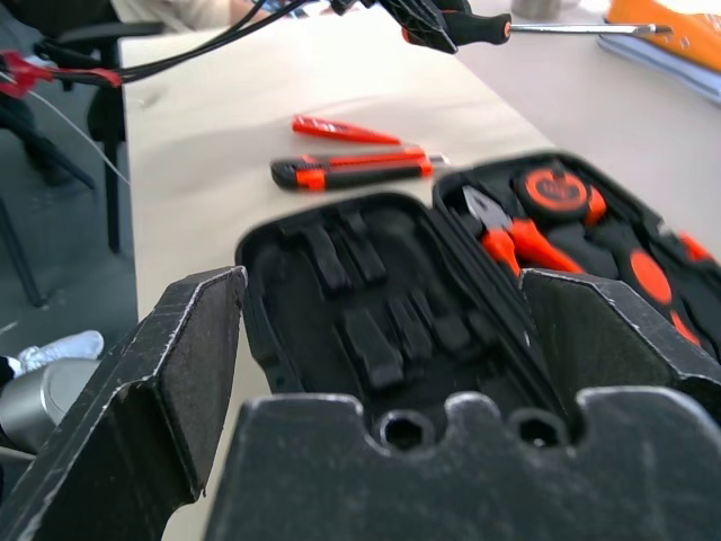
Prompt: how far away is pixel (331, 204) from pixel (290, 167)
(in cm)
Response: 7.4

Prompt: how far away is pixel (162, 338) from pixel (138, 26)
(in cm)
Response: 91.5

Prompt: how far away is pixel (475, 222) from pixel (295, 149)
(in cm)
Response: 19.2

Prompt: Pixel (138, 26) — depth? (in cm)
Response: 78.5

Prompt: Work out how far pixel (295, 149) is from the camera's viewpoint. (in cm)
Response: 42.4

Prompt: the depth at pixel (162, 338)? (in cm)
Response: 6.3

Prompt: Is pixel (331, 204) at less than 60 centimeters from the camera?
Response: Yep.

